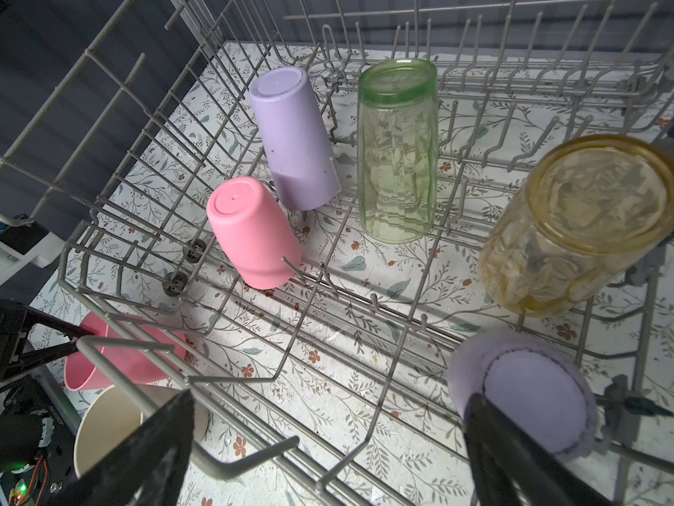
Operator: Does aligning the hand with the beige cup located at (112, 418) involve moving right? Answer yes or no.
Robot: no
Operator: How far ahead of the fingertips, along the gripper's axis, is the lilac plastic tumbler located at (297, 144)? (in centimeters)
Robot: 24 centimeters
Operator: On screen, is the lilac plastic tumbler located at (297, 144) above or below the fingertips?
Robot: above
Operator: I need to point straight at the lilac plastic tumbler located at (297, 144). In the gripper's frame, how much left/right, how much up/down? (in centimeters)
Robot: left by 4 centimeters, up by 5 centimeters
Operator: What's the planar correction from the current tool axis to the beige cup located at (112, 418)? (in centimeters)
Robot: left by 23 centimeters, down by 19 centimeters
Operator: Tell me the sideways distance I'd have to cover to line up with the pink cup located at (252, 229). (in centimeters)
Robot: left by 7 centimeters
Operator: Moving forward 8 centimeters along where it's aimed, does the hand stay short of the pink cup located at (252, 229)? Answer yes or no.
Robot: yes
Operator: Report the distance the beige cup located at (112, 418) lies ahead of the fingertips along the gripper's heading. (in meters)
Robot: 0.12 meters
